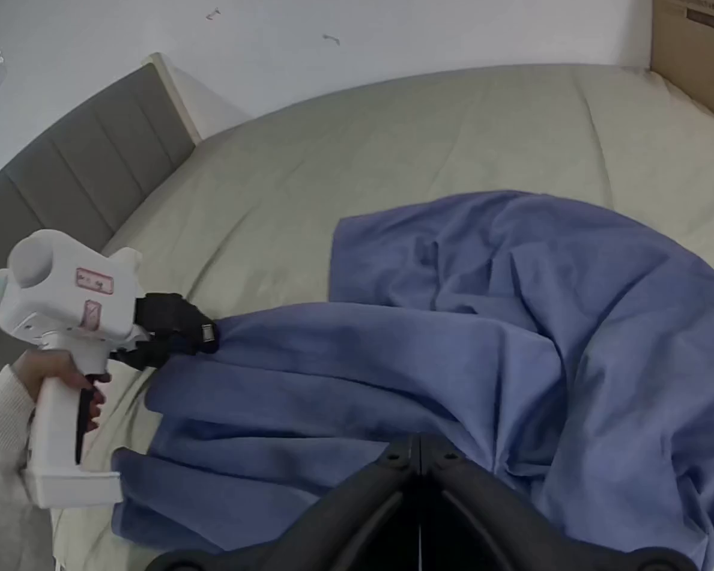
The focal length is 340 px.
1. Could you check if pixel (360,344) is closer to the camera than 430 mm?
Yes
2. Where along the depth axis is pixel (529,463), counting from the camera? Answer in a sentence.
Along the camera's viewing axis, pixel (529,463) is 171 mm out.
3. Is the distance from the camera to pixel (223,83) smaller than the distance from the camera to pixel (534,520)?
No
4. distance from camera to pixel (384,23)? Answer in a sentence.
In this image, the depth of pixel (384,23) is roughly 759 mm.
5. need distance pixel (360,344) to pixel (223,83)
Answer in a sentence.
A straight line from pixel (360,344) to pixel (223,83) would be 1115 mm long.
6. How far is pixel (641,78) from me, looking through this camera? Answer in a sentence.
In camera coordinates, pixel (641,78) has a depth of 544 mm.
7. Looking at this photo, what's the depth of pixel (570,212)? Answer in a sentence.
Measured from the camera, pixel (570,212) is 269 mm away.
